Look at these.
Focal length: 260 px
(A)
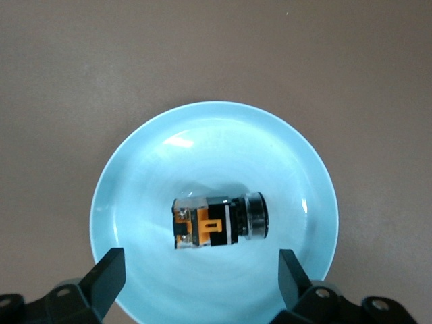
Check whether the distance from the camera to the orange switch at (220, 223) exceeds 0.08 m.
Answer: Yes
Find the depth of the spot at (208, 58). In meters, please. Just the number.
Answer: 0.208
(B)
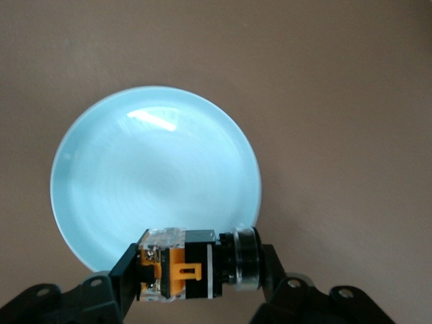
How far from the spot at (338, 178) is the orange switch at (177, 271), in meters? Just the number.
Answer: 0.203
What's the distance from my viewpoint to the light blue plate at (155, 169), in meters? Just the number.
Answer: 0.243
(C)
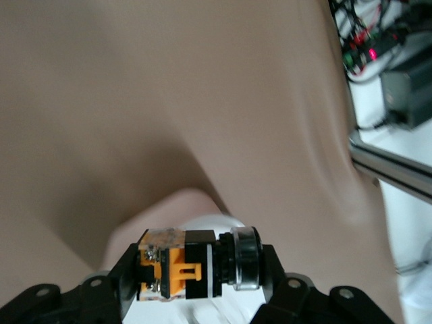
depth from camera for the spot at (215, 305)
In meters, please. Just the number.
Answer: 0.363
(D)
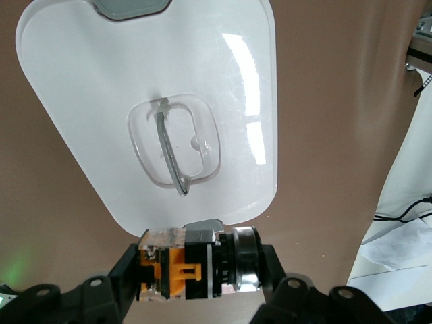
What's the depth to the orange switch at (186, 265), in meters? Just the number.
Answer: 0.134
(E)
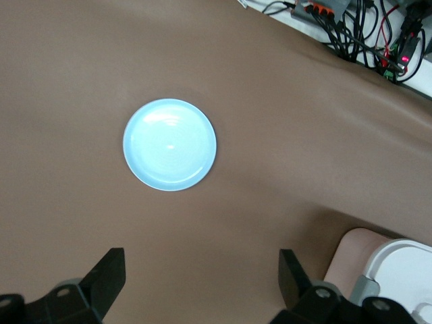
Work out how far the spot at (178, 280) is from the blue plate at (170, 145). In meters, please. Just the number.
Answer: 0.298
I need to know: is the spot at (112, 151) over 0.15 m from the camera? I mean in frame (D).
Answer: Yes
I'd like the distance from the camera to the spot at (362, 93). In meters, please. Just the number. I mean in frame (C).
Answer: 0.500
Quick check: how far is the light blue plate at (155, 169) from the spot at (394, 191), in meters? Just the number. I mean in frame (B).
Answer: 0.251
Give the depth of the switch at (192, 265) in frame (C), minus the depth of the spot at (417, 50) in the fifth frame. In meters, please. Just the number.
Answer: -0.436
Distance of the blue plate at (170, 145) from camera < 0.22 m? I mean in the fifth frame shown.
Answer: No
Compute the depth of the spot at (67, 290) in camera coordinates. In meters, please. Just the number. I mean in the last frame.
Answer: 0.105
